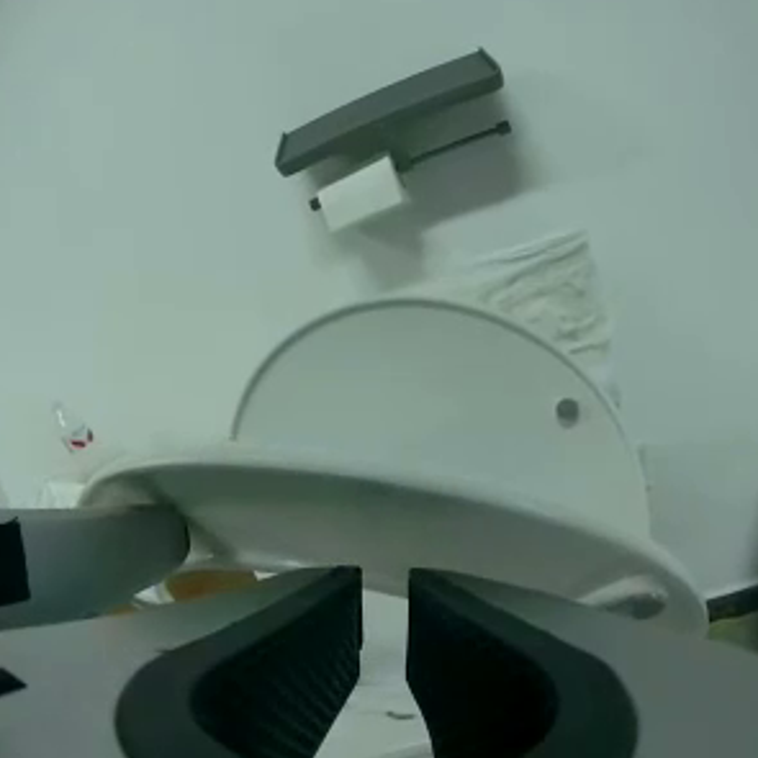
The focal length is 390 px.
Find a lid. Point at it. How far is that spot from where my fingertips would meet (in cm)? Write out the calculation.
Where the fingertips would meet: pixel (361, 565), depth ≈ 10.7 cm
Lid: pixel (435, 386), depth ≈ 27.0 cm
Ahead = object depth - fingertip depth = 27.0 - 10.7 = 16.3 cm
Right of the fingertips ≈ 4.2 cm
Down from the fingertips ≈ -5.0 cm
Total distance = sqrt(ahead^2 + right^2 + down^2) = sqrt(16.3^2 + 4.2^2 + (-5.0)^2) = 17.6 cm
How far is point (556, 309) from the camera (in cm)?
25.6
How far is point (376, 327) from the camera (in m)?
0.275
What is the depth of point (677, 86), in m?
0.356
